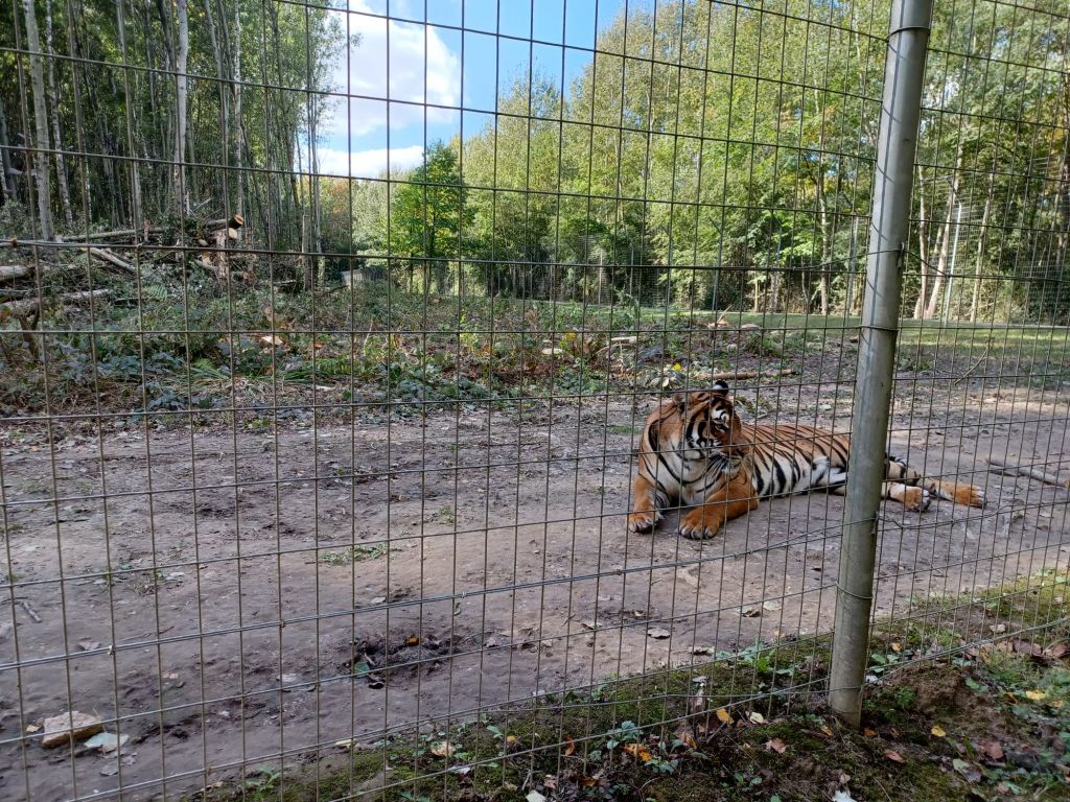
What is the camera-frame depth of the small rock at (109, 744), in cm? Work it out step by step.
Edges: (86, 740), (124, 745)
Actual size across the line of sight: about 12.9 cm
Size in pixels = sqrt((124 - 86)^2 + (745 - 740)^2) = 38 px
Focal length: about 720 px
Distance = focal length * actual size / size in pixels = 720 * 12.9 / 38 = 244.4 cm
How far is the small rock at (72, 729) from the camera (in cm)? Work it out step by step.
Edges: (41, 737), (103, 721)
Actual size across the line of sight: about 21.4 cm
Size in pixels = sqrt((103 - 41)^2 + (737 - 721)^2) = 64 px
Distance = focal length * actual size / size in pixels = 720 * 21.4 / 64 = 240.7 cm
